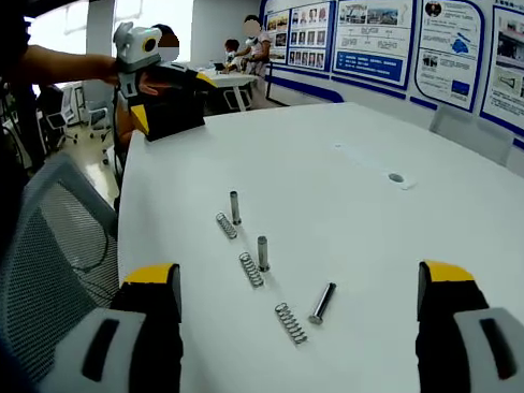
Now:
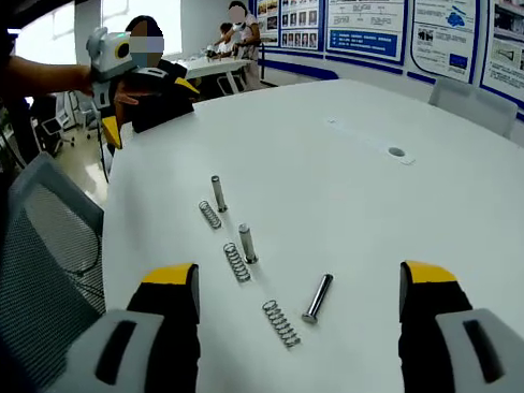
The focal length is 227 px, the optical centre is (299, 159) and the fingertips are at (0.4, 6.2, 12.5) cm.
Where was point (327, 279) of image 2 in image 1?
[331, 287]
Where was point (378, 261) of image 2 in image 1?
[378, 273]
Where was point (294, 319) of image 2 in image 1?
[302, 320]
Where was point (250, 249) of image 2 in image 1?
[265, 259]
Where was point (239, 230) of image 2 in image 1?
[258, 241]
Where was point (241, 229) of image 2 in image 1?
[259, 240]
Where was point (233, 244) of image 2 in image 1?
[248, 253]
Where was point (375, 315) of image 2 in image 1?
[378, 319]
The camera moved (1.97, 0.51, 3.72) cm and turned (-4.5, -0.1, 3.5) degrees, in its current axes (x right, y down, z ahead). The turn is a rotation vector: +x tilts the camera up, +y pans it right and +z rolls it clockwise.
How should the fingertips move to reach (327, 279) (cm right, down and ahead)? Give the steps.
Match in image 1: (331, 287)
Lens distortion: too large to triangulate
Depth by eye ≈ 21.8 cm
Right of the camera ≈ 3.0 cm
Down from the camera ≈ 12.9 cm
From the fingertips = (right, down, depth) - fingertips = (3.0, 12.9, 21.8) - (0.4, 6.2, 12.5) = (2.6, 6.7, 9.3) cm
Between the fingers? no
